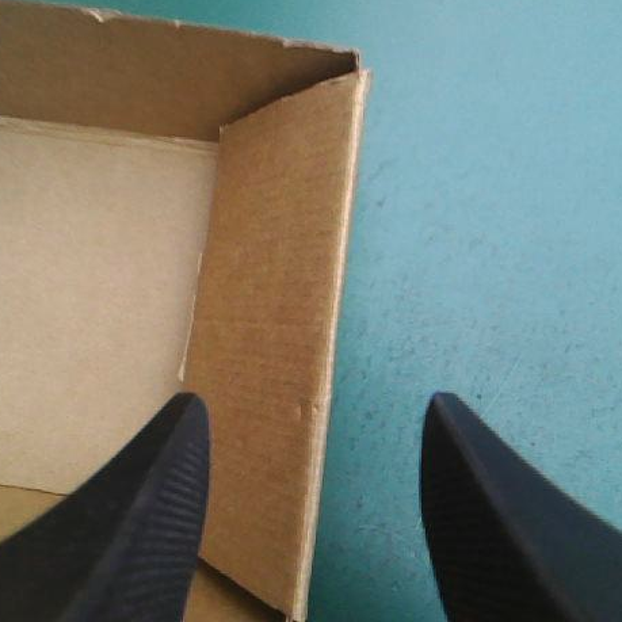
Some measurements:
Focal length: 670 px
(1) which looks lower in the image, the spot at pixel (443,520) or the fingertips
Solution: the spot at pixel (443,520)
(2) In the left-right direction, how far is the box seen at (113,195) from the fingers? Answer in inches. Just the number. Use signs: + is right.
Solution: -3.9
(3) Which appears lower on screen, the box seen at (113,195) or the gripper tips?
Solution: the gripper tips
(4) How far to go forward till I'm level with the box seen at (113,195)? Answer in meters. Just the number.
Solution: 0.229
